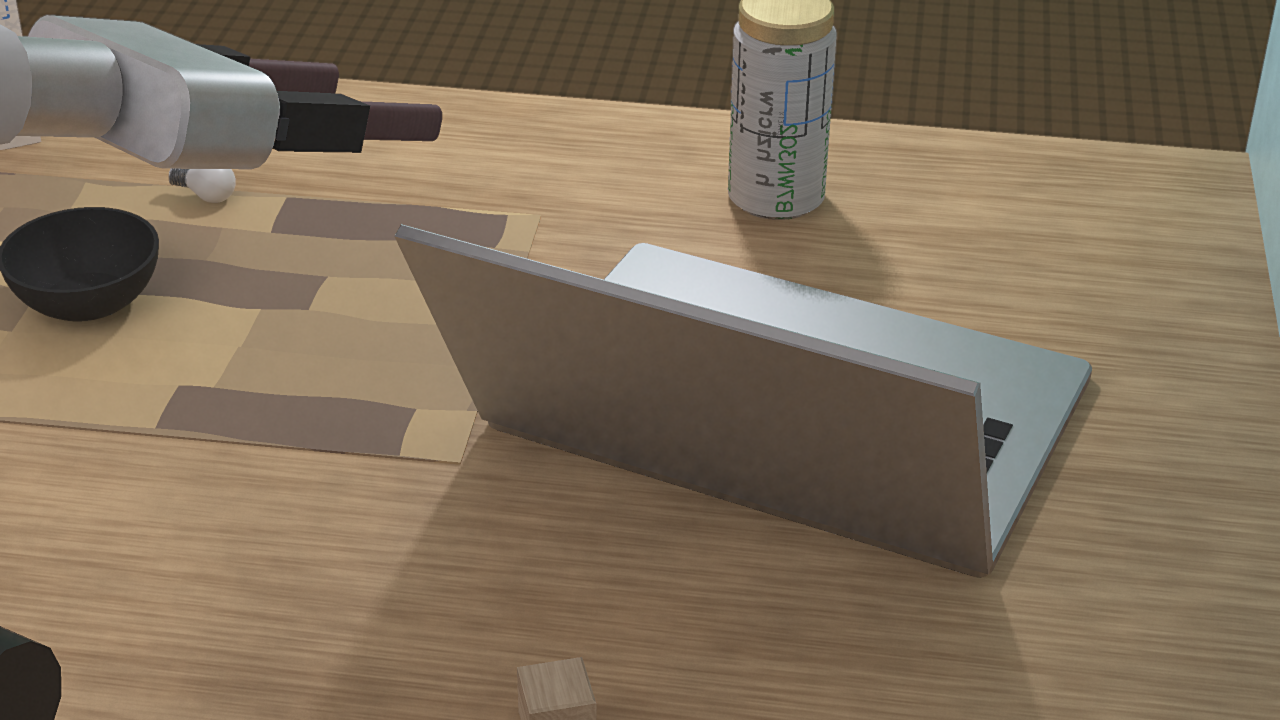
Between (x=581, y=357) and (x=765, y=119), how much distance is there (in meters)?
0.343

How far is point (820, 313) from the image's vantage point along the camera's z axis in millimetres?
1341

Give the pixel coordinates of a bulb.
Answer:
[205, 182]

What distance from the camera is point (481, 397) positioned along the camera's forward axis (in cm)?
122.6

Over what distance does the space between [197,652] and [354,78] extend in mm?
2000

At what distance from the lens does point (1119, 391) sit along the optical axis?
4.252ft

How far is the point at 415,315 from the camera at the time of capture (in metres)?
1.353

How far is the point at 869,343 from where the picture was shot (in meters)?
1.314

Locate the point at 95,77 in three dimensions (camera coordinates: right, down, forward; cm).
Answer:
(-25.2, -13.1, 97.1)

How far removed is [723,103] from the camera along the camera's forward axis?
9.722ft

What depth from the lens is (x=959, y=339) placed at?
1.319 m

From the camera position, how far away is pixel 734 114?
142.5 cm

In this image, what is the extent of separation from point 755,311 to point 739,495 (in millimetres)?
185

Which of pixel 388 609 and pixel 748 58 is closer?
pixel 388 609

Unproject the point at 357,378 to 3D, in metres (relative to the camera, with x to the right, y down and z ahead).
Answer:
(-0.175, 0.011, 1.297)

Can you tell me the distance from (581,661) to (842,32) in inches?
87.26

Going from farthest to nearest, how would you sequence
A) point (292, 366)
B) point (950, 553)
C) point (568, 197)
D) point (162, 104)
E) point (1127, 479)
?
point (568, 197), point (292, 366), point (1127, 479), point (950, 553), point (162, 104)

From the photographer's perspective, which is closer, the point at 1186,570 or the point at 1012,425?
the point at 1186,570

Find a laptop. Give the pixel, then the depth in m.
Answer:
(759, 391), 1.071 m
